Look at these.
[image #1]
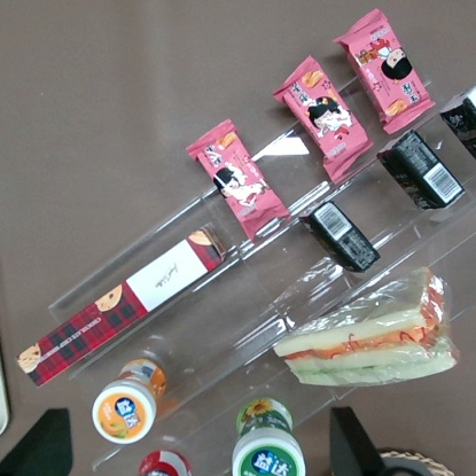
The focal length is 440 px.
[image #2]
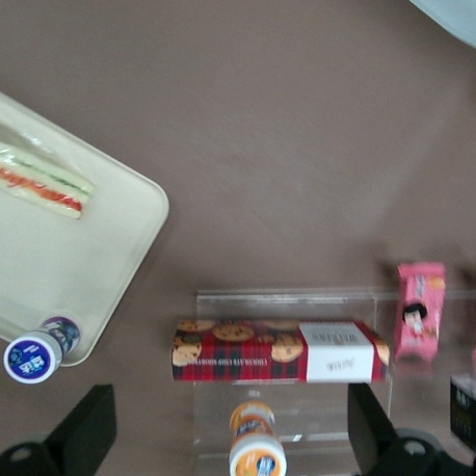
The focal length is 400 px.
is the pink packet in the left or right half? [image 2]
Right.
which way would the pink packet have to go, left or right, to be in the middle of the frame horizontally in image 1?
Left.
